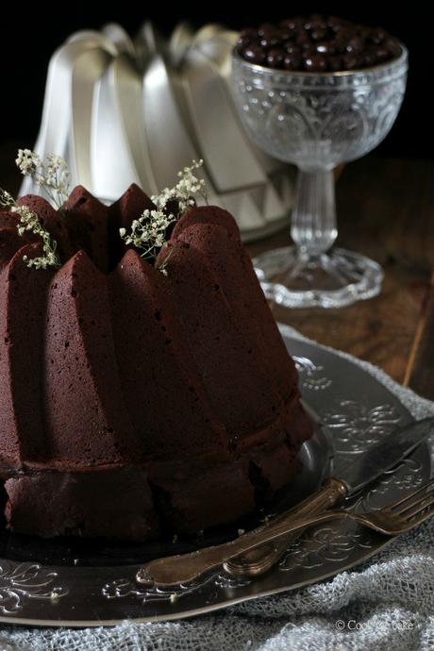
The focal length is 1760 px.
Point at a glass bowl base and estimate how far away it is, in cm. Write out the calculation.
Pixel: (317, 277)
Opposite edges: (257, 275), (382, 279)
Size in the image = sqrt((382 - 257)^2 + (279 - 275)^2) = 125 px
Real size ≈ 8.5 cm
Depth = focal length * real size / size in the image = 1760 * 8.5 / 125 = 119.7 cm
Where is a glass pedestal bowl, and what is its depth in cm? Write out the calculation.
Pixel: (317, 150)
Opposite edges: (315, 305), (319, 73)
Size in the image = sqrt((319 - 315)^2 + (305 - 73)^2) = 232 px
Real size ≈ 15.2 cm
Depth = focal length * real size / size in the image = 1760 * 15.2 / 232 = 115.3 cm
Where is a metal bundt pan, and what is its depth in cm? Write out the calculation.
Pixel: (158, 121)
Opposite edges: (51, 64), (291, 191)
Size in the image = sqrt((291 - 51)^2 + (191 - 64)^2) = 272 px
Real size ≈ 18.7 cm
Depth = focal length * real size / size in the image = 1760 * 18.7 / 272 = 121.0 cm
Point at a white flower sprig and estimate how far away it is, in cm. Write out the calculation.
Pixel: (160, 215)
Opposite edges: (138, 248), (203, 161)
Size in the image = sqrt((203 - 138)^2 + (248 - 161)^2) = 109 px
Real size ≈ 5.5 cm
Depth = focal length * real size / size in the image = 1760 * 5.5 / 109 = 88.8 cm
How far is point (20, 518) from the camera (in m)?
0.859
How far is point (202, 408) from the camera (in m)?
0.854
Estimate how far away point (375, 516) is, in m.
0.853
